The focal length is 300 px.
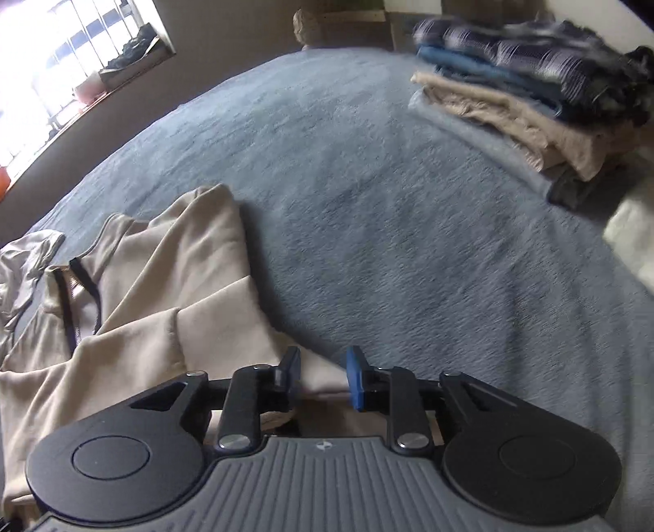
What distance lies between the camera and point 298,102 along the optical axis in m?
0.44

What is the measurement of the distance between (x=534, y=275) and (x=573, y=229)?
71mm

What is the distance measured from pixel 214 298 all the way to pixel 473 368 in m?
0.17

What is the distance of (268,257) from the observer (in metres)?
0.25

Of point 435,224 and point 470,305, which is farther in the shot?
point 435,224

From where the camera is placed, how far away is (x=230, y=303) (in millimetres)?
197

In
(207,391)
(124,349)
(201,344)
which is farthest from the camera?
(124,349)

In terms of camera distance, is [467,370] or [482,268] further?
[482,268]

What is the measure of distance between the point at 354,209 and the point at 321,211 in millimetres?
29

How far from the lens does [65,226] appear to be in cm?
47.0

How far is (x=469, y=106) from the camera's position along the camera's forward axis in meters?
0.25

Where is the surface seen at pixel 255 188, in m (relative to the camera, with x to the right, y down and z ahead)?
(-0.075, -0.101, 0.316)

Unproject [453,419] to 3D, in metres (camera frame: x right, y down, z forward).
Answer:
(0.033, 0.036, 0.068)

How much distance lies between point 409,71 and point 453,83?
10.80 inches

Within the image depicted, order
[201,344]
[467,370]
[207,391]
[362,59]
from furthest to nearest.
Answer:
[362,59] > [201,344] > [467,370] > [207,391]

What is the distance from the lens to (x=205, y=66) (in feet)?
3.55

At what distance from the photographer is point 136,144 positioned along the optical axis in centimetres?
59.1

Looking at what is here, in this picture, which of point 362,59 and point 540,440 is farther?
point 362,59

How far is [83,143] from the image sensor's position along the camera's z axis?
982mm

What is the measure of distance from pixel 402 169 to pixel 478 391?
0.814 feet

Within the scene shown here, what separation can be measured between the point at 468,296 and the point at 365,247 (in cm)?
8.6

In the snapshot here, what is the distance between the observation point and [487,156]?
0.27 m

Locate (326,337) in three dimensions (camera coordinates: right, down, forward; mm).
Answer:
(1, 38, 200)
